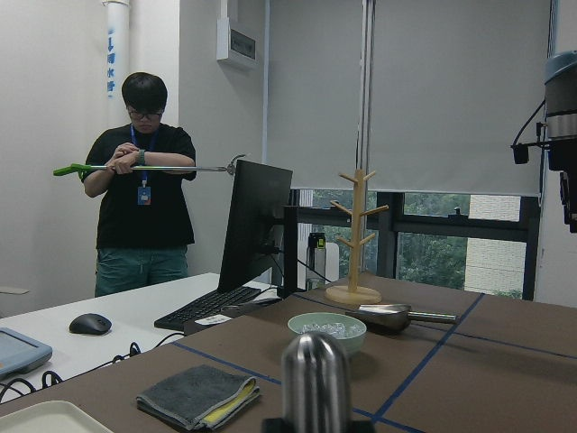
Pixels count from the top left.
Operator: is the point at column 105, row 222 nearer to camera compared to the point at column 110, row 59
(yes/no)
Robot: Yes.
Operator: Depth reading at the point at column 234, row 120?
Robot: Its depth is about 2.70 m.
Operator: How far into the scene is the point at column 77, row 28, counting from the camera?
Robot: Roughly 2.45 m.
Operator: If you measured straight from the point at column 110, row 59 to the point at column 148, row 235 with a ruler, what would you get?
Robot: Straight line: 1.09 m.
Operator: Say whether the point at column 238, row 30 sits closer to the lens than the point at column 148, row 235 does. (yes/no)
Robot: No.
